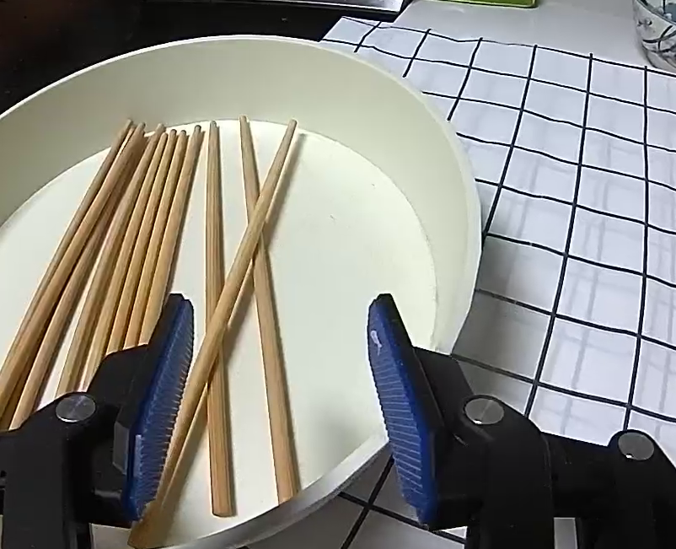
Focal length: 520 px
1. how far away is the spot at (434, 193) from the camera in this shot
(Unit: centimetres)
22 cm.
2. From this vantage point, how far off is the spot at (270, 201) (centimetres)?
27 cm.
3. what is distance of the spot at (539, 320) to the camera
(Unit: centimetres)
24 cm.
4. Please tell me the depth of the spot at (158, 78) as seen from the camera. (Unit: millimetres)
296 mm.
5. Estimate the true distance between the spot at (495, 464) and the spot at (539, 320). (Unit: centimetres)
18 cm.
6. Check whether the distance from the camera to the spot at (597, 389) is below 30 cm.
Yes.
